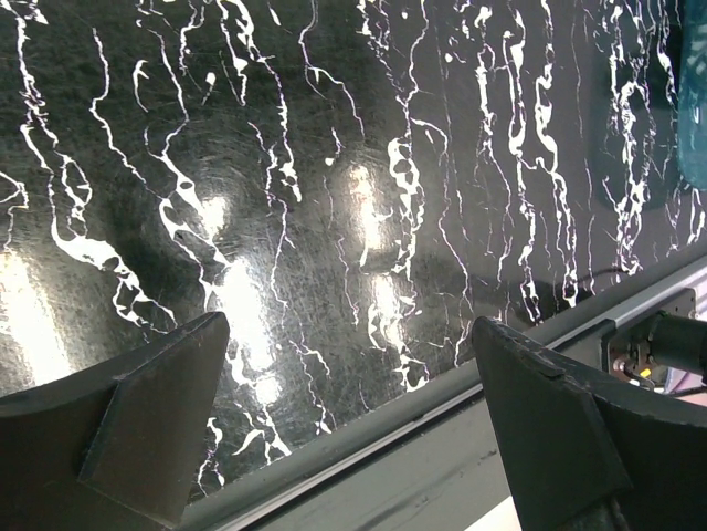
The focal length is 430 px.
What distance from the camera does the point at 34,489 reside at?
0.202ft

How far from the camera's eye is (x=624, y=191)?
479mm

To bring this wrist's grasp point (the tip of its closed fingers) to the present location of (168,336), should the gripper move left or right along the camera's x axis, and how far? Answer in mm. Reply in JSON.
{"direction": "left", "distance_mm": 47}

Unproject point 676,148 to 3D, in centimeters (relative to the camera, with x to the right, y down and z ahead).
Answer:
(39.4, -14.8, 52.2)

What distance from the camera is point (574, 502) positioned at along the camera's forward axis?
8.1cm

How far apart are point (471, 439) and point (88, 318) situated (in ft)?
1.084

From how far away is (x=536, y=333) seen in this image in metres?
0.433

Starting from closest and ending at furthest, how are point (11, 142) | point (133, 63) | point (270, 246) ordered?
point (11, 142), point (133, 63), point (270, 246)

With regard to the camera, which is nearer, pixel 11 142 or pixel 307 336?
pixel 11 142

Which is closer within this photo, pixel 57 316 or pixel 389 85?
pixel 57 316

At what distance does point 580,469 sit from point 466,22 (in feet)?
1.176

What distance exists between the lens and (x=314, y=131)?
29.2 cm

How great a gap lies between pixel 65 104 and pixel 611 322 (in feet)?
1.786

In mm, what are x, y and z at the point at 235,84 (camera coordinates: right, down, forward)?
(-74, -114, 264)

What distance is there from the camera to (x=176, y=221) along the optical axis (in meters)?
0.256

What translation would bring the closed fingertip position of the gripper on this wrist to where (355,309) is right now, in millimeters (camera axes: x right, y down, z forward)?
(2, 10, 175)

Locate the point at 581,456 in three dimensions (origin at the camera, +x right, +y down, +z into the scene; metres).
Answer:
(0.042, 0.034, 0.079)

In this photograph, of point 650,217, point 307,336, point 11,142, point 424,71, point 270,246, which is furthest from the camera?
point 650,217

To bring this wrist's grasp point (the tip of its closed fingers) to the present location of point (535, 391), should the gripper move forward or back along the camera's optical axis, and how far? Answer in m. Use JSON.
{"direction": "back", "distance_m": 0.051}

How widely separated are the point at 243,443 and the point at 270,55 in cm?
25.6

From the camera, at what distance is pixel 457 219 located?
0.364m

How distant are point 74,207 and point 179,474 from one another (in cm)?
18.3

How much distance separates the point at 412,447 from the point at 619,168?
14.63 inches

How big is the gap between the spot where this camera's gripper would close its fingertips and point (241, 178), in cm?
16.1

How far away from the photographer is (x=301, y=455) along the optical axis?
0.318 meters

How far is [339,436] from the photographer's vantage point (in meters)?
0.333

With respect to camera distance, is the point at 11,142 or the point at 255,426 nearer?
the point at 11,142
